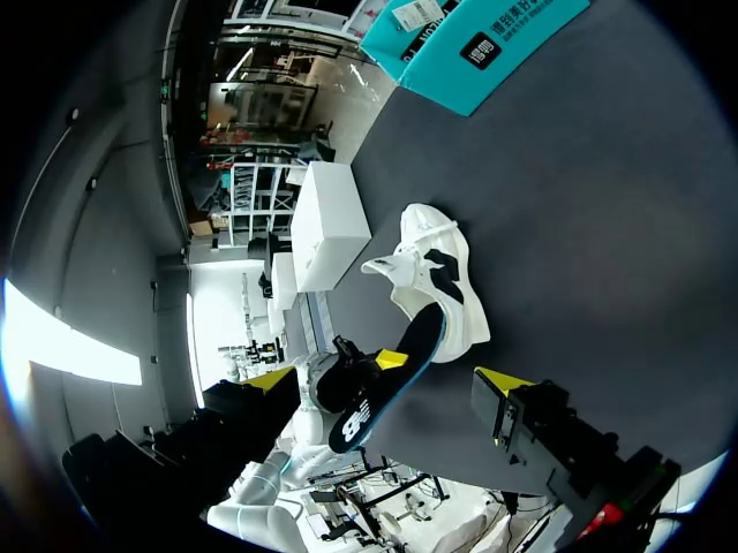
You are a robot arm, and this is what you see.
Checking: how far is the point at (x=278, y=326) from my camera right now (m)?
2.52

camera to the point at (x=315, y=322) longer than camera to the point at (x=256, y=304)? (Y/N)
N

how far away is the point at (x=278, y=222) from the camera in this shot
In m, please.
4.42

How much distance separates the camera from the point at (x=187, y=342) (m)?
3.36

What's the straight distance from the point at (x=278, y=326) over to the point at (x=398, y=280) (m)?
2.56

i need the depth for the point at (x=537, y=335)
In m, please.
0.29

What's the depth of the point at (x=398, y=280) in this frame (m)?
0.33

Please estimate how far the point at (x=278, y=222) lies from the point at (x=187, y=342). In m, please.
3.04

